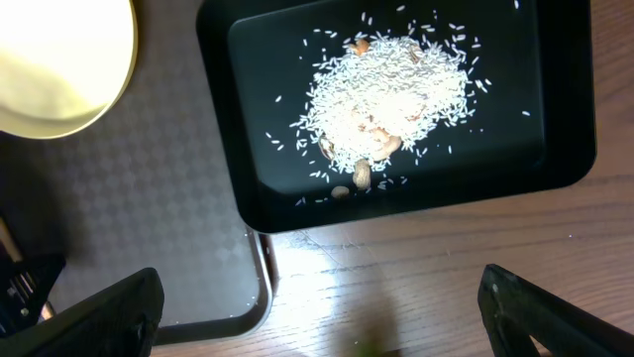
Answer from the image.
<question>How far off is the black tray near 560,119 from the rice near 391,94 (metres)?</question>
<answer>0.135 m</answer>
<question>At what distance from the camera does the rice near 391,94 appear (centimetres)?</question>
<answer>26.7 cm</answer>
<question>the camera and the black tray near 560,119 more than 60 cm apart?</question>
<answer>Nope</answer>
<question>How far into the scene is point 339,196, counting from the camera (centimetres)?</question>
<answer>28.8 cm</answer>
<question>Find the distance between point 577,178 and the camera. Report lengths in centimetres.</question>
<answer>23.8 cm</answer>
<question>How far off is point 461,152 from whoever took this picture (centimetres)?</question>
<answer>27.4 cm</answer>
